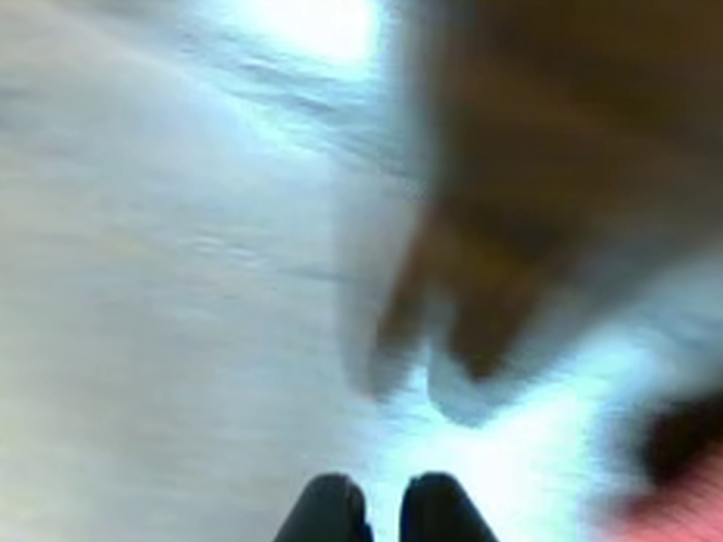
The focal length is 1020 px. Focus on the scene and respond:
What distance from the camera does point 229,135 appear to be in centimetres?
8.3

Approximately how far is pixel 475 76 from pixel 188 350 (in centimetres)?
4.7

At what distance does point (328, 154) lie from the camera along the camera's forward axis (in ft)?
0.269

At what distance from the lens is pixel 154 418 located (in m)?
0.116

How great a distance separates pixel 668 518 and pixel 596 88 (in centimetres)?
5.1

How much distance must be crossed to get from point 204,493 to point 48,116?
55 millimetres

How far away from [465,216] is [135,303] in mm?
37

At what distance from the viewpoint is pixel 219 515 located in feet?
0.418

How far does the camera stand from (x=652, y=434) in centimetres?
9.7

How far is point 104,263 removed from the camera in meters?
0.099

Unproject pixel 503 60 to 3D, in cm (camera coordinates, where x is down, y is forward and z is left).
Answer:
(-1.5, 7.2, -1.0)

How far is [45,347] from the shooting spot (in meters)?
0.111

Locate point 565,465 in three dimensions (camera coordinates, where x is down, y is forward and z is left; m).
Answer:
(0.019, 0.103, -0.020)

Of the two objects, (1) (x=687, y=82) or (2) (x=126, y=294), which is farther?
(2) (x=126, y=294)

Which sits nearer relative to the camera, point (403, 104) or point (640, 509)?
point (403, 104)

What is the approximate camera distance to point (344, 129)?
0.080m

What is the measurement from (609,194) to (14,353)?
6.9cm

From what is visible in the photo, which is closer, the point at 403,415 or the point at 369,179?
the point at 369,179

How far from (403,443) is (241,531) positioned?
3.2cm

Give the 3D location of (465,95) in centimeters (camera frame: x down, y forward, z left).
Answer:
(-1.3, 7.5, -0.8)

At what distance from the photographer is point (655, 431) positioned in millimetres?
96
